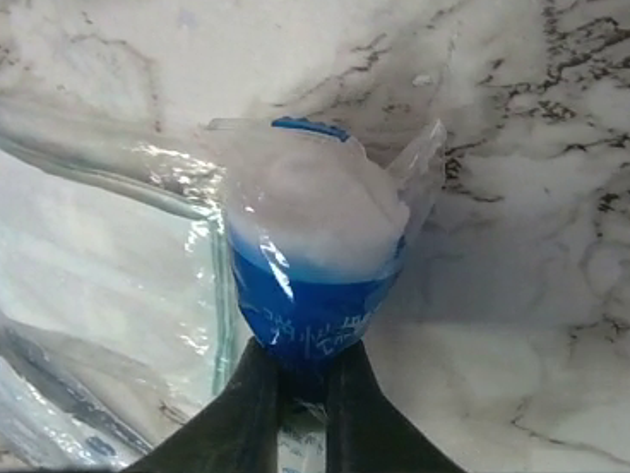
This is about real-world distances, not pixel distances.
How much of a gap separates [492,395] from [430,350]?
0.059ft

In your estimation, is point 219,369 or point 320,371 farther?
point 219,369

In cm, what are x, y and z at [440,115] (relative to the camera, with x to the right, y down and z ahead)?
(2.4, -2.3, 12.6)

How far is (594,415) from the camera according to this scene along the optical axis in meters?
0.145

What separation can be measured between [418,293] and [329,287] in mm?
41

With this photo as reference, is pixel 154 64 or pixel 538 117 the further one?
pixel 154 64

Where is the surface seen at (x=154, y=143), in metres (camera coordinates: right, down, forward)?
(-0.038, -0.022, 0.162)

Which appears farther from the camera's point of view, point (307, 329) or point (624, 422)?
point (624, 422)

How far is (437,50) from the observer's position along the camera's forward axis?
12.0 centimetres

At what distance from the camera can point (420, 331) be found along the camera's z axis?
0.510 feet

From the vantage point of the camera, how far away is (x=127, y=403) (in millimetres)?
231

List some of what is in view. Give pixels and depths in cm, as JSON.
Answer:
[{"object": "small blue-and-white plastic packet", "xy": [312, 251], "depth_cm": 11.3}]

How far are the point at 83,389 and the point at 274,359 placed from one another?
133 mm

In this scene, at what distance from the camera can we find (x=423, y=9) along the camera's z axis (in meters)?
0.117

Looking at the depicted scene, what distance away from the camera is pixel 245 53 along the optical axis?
0.139 meters

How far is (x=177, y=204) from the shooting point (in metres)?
0.167

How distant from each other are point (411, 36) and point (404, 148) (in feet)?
0.072

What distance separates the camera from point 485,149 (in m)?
0.125
